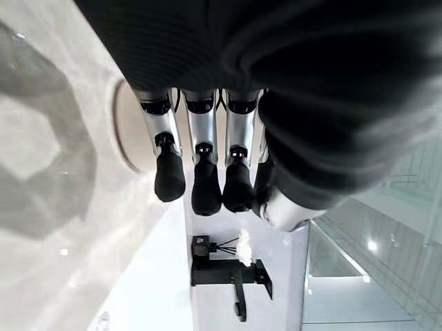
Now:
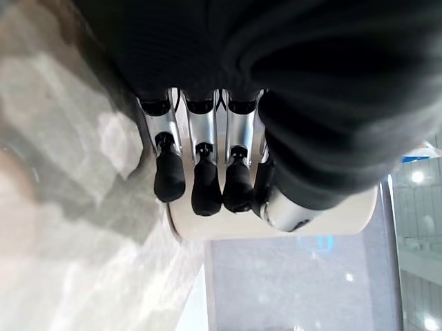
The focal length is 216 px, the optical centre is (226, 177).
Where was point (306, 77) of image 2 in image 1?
on the gripper
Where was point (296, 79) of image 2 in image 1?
on the gripper
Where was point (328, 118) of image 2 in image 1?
on the gripper
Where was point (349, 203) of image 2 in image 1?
hidden
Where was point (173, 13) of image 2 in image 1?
on the gripper
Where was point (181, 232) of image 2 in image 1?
hidden
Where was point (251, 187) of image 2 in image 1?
on the gripper
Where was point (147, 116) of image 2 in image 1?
on the gripper
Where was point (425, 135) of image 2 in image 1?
on the gripper
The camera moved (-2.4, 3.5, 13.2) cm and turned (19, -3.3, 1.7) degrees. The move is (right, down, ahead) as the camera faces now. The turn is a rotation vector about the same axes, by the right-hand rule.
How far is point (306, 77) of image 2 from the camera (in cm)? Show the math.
In image 1: it moves with the camera, so can't triangulate
Estimated depth ≈ 4.9 cm
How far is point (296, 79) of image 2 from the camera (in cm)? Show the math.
In image 1: it moves with the camera, so can't triangulate
Estimated depth ≈ 5.1 cm
